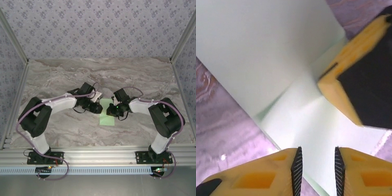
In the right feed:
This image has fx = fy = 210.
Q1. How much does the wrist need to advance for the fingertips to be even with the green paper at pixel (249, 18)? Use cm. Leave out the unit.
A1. 6.2

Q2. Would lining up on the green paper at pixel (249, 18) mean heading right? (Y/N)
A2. N.

